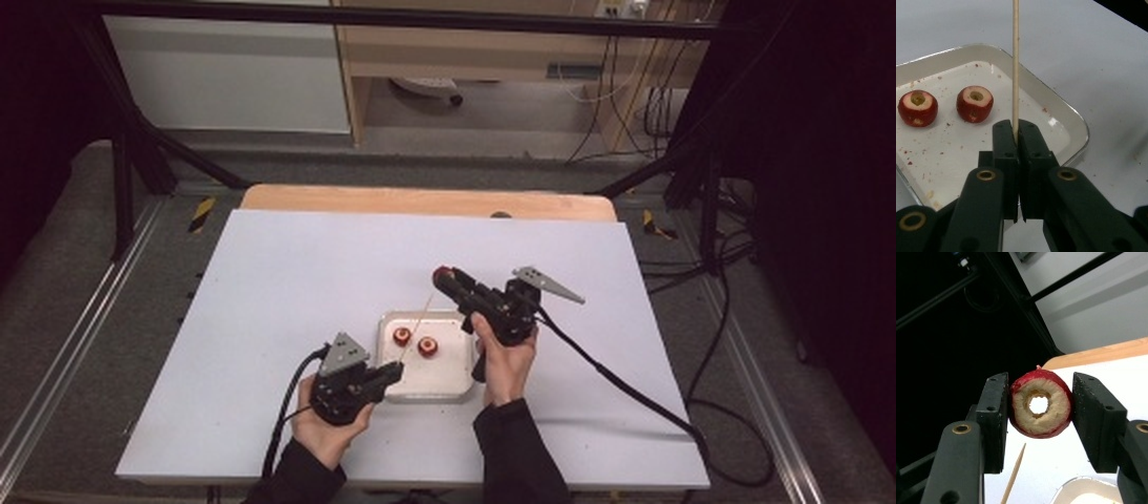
Given the surface at (1057,190) and the tray floor at pixel (940,152), return the one closer to the camera. Return JSON.
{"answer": "surface at (1057,190)"}

Which is the more distant of the surface at (1045,188) and the surface at (1106,42)? Return JSON.
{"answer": "surface at (1106,42)"}

distance the tray floor at pixel (940,152) and the surface at (1045,188)
Give it in m. A rough figure will do. Return JSON.
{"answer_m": 0.11}

What's the depth of the surface at (998,69) in this frame (m)? A rough figure will do. Return JSON.
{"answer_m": 0.24}

